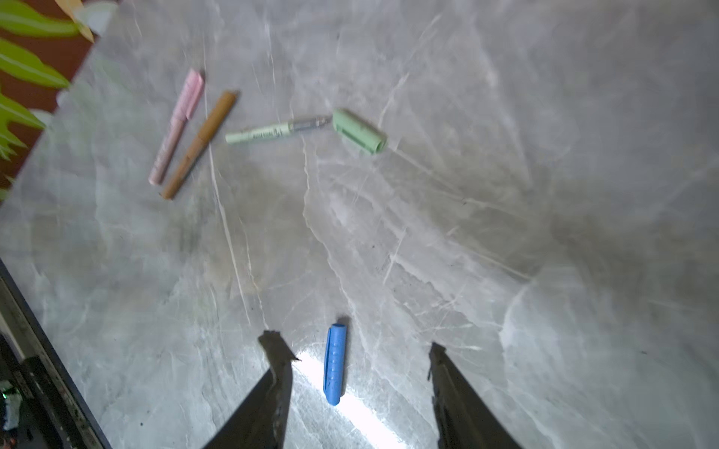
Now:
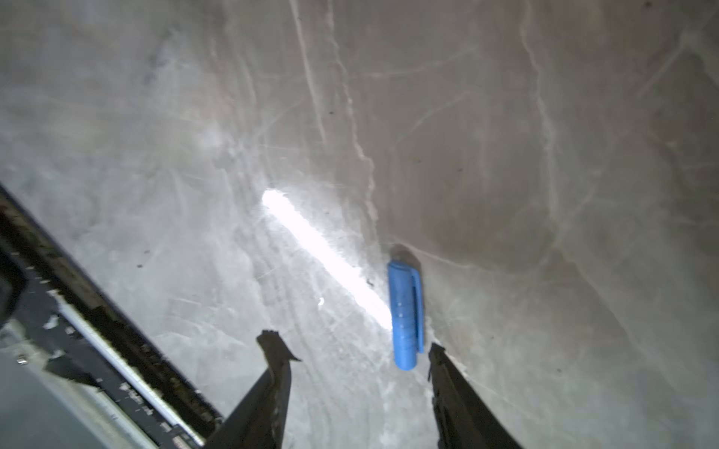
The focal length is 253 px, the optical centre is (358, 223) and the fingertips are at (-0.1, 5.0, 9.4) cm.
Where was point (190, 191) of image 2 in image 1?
[179, 363]
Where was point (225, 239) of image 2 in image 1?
[196, 394]
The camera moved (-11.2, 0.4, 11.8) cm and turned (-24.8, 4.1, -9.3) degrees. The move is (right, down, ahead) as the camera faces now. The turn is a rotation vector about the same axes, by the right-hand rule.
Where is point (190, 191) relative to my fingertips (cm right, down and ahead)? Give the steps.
Match in image 1: (179, 363)
Lens distortion: small, but non-square pixels can throw off triangulation
Estimated depth: about 15.8 cm
Right of the camera = (x - centre x) * depth / focal length = (190 - 358) * 15.8 / 253 = -10.5 cm
Down from the camera = (y - centre y) * depth / focal length = (191 - 223) * 15.8 / 253 = -2.0 cm
From the fingertips = (right, down, depth) - fingertips = (-10.5, -2.0, 15.8) - (-0.1, 5.0, 9.4) = (-10.4, -7.0, 6.4) cm
Would closing now pinch that exact spot? no
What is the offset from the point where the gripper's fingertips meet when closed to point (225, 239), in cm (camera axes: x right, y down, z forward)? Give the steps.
Match in image 1: (196, 394)
Lens distortion: small
Without the rotation = (196, 394) rotated by (24.8, -4.1, 9.3) degrees = (181, 244)
Shift in x = 181 - 225 = -44 px
Pixels from centre = 181 - 358 = -177 px
Depth = (focal length * move right - pixels from centre * move ahead) / shift = (253 * (-11.2) - (-177) * 11.8) / (-44) = (-2833.6 - (-2088.6)) / (-44) = -745 / (-44) = 16.9 cm
Right of the camera = (x - centre x) * depth / focal length = (225 - 358) * 16.9 / 253 = -8.9 cm
Down from the camera = (y - centre y) * depth / focal length = (239 - 223) * 16.9 / 253 = 1.1 cm
From the fingertips = (right, down, depth) - fingertips = (-8.9, 1.1, 16.9) - (-0.1, 5.0, 9.4) = (-8.8, -3.9, 7.5) cm
Would closing now pinch that exact spot? no
